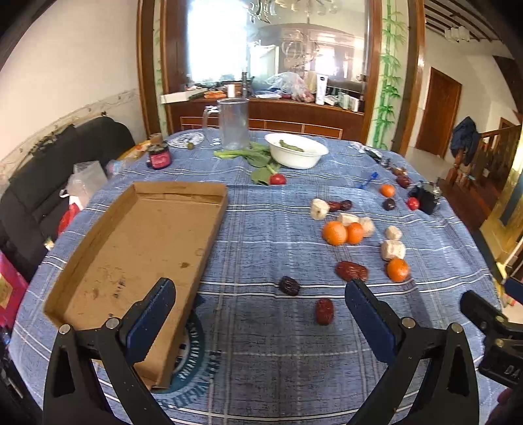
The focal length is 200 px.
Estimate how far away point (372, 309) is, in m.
0.074
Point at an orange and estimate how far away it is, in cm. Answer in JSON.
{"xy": [397, 270], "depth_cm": 22.1}
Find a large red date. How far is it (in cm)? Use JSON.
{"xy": [352, 271], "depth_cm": 22.6}
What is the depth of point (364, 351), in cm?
16.2
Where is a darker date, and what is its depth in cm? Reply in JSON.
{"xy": [289, 285], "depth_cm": 22.1}
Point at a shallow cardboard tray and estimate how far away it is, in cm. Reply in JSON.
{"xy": [98, 235], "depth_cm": 25.3}
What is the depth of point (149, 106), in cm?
117.1
